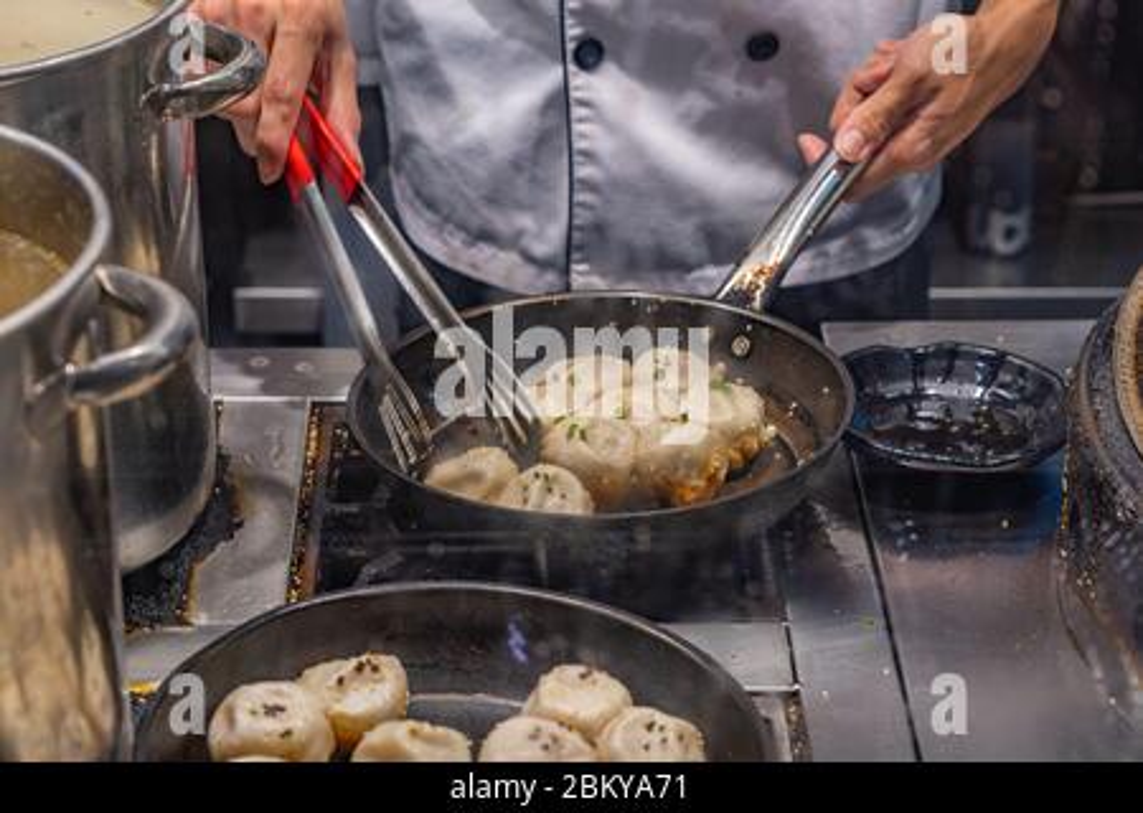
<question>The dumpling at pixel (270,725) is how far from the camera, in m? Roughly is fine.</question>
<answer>~1.10 metres.</answer>
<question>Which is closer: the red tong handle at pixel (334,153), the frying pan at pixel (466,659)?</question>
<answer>The frying pan.</answer>
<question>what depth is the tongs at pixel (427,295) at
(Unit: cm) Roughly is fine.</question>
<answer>~135 centimetres.</answer>
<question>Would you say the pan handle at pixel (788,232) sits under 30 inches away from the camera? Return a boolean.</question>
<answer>False</answer>
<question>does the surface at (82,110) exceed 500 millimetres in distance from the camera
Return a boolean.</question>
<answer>True</answer>
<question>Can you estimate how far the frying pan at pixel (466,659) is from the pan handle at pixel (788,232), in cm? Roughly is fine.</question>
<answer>~37 centimetres.</answer>
